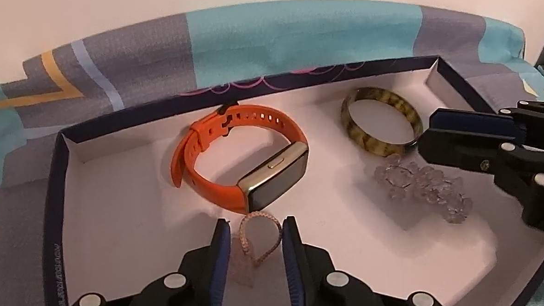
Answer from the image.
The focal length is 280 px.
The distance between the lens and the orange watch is 13.2 cm.
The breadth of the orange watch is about 6.5 cm.
